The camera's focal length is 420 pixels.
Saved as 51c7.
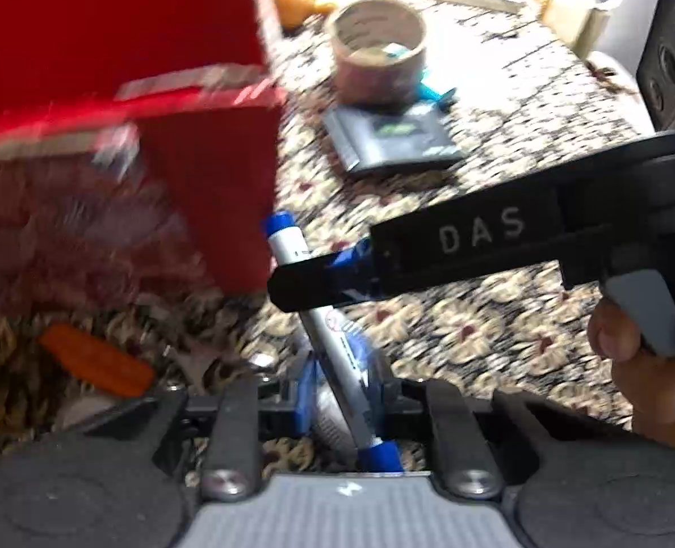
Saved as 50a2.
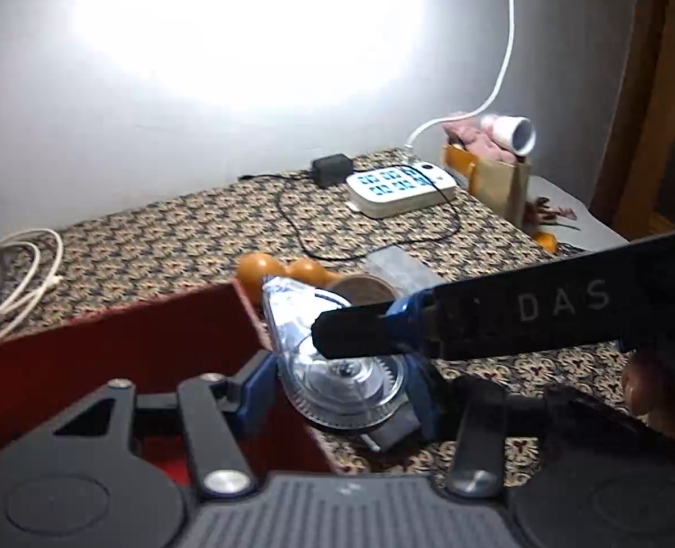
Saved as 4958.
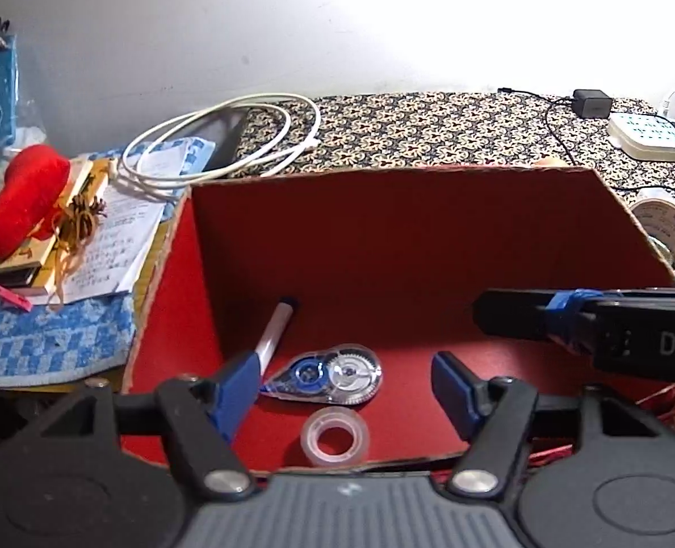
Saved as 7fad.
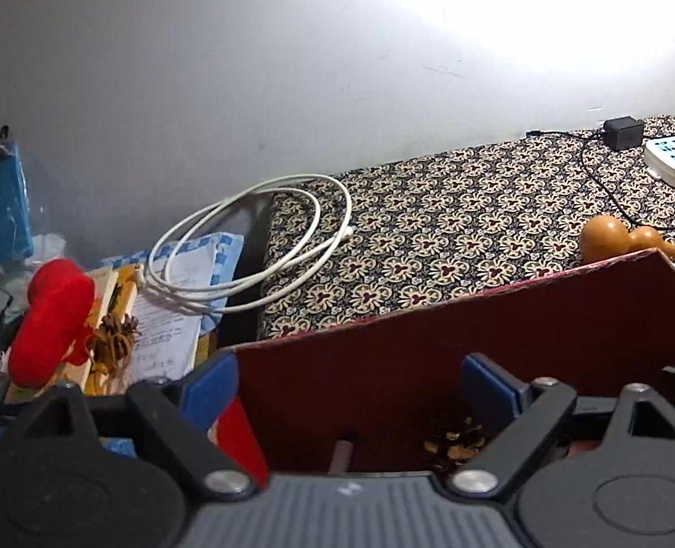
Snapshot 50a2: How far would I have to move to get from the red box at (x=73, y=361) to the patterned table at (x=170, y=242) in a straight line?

They're about 0.321 meters apart.

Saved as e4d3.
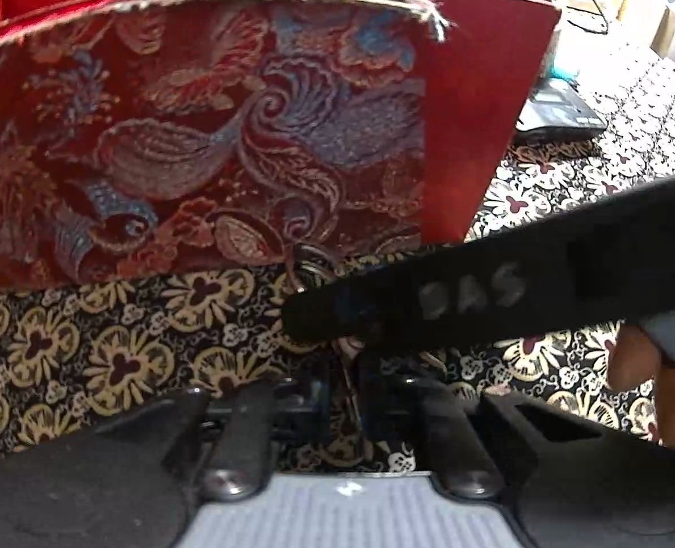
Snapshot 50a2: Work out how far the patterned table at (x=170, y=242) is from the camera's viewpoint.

0.573 meters from the camera.

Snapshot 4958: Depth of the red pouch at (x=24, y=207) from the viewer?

That's 0.386 meters.

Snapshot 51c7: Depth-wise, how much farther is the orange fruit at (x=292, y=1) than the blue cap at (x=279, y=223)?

The orange fruit at (x=292, y=1) is farther by 0.178 meters.

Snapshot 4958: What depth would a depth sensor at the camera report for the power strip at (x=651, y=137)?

It's about 0.478 meters away.

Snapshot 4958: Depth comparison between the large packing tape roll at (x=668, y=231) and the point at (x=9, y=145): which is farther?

The point at (x=9, y=145) is deeper.

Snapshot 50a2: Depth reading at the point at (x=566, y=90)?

I'd estimate 1.002 meters.

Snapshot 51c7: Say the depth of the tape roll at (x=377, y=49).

That's 0.340 meters.

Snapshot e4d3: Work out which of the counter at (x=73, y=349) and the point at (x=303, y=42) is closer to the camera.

The point at (x=303, y=42), by the look of it.

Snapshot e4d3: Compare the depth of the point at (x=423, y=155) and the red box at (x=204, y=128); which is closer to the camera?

Going with the red box at (x=204, y=128).

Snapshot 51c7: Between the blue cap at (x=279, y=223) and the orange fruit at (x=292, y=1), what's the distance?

Looks like 0.300 meters.

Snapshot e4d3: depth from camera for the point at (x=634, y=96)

It's 0.325 meters away.

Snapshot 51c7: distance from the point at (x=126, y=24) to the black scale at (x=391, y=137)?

About 0.210 meters.

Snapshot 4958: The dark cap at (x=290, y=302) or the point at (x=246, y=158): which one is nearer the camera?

The dark cap at (x=290, y=302) is closer to the camera.

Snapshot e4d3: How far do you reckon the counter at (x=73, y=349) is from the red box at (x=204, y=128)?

About 0.118 meters, straight-line.

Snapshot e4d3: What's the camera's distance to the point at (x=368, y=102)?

Its depth is about 0.125 meters.

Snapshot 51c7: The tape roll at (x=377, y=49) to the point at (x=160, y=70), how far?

Just about 0.189 meters.

